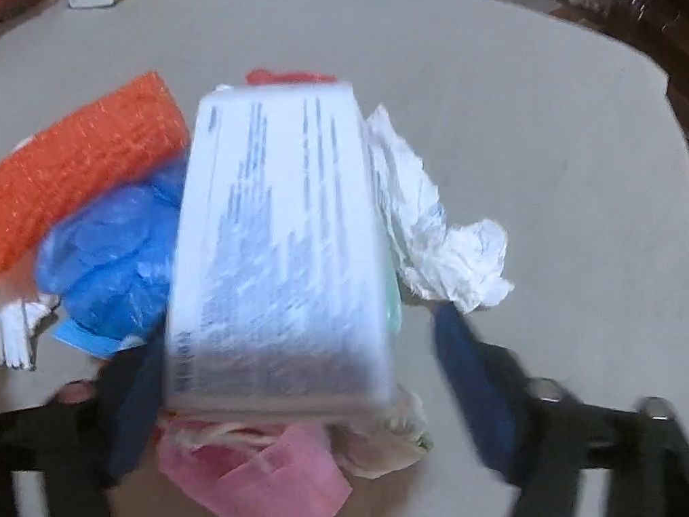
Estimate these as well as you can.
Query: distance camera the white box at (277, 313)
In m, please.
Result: 0.099 m
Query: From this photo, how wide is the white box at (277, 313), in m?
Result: 0.057 m
